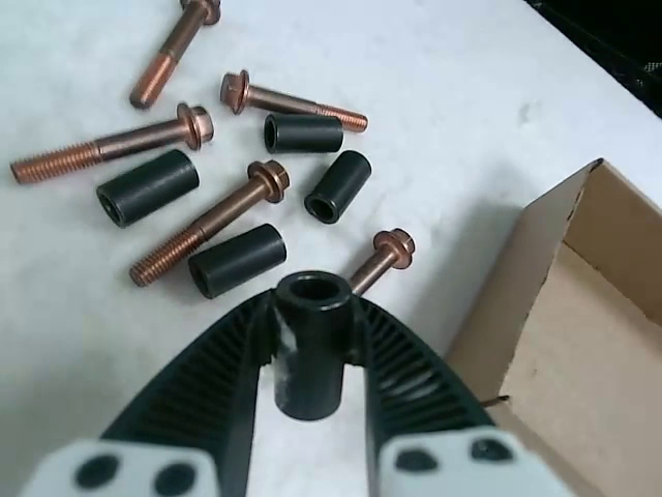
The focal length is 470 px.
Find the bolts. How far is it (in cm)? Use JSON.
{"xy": [212, 222], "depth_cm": 18.9}
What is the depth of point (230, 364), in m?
0.103
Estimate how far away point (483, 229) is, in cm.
26.3
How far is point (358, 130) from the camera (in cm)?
25.7
